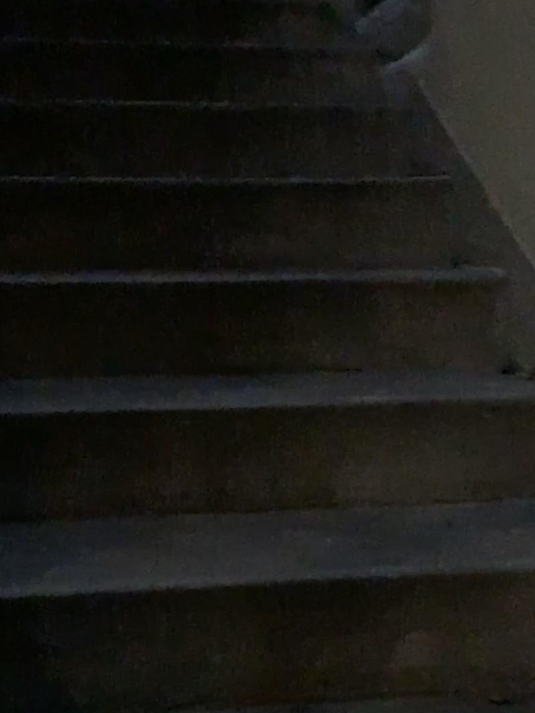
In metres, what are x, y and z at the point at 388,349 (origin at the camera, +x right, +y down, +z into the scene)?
(0.22, -0.01, 1.99)

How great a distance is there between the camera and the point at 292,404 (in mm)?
1703

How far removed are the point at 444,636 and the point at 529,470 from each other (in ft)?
1.40

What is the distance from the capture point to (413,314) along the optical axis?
6.72ft

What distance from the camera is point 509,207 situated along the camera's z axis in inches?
81.4

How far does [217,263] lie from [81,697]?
3.32 ft

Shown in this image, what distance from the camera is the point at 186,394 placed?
5.67 ft

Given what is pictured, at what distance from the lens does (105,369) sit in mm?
1908

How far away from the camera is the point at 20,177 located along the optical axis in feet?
7.58

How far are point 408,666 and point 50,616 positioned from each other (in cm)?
47

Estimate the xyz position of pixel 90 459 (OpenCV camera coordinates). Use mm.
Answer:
(-269, 158, 1629)

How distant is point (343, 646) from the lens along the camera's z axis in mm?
1384

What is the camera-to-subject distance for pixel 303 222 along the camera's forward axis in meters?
2.30

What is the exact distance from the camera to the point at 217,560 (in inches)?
56.5

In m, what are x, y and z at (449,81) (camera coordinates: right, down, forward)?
(0.40, -0.60, 2.41)
